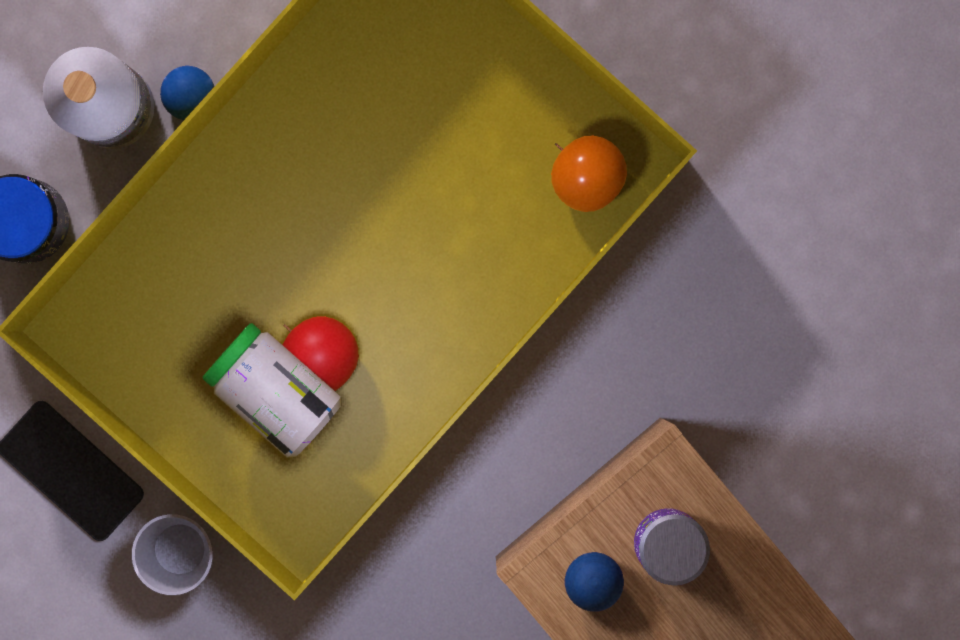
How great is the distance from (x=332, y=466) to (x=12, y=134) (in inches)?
18.90

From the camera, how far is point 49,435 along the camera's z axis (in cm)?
373.5

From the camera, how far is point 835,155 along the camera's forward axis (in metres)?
3.74

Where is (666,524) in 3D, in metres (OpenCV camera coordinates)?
(0.173, 0.190, 3.340)

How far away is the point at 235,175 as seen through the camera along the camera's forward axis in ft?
12.27

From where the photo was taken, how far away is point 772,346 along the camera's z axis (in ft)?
12.28

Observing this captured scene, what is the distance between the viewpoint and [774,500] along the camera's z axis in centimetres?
374.3

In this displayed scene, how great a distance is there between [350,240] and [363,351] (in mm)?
116

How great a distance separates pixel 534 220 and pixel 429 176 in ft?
0.39

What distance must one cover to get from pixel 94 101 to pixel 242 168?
310mm

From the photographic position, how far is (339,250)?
374.0 cm

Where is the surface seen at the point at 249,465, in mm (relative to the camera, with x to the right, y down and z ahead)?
(-240, 151, 3740)

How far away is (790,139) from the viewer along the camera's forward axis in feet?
12.28

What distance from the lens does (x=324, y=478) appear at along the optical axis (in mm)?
3740

